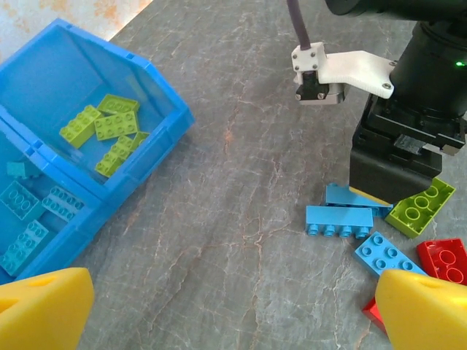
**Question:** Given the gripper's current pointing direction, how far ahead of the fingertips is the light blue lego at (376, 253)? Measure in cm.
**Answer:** 14.8 cm

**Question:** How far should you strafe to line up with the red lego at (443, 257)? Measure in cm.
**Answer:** right: 19.6 cm

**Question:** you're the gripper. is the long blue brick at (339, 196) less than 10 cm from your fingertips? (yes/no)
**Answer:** no

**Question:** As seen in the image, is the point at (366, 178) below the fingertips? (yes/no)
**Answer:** no

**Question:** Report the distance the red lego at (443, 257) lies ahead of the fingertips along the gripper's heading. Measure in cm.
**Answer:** 14.0 cm

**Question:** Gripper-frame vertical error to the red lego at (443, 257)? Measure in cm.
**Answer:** down: 11.2 cm

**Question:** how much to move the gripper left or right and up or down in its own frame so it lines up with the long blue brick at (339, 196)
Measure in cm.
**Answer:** right: 10.9 cm, down: 7.6 cm

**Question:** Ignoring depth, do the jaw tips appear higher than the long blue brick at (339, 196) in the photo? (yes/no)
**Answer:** no

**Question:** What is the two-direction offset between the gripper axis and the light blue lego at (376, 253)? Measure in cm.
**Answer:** right: 13.9 cm, down: 11.6 cm

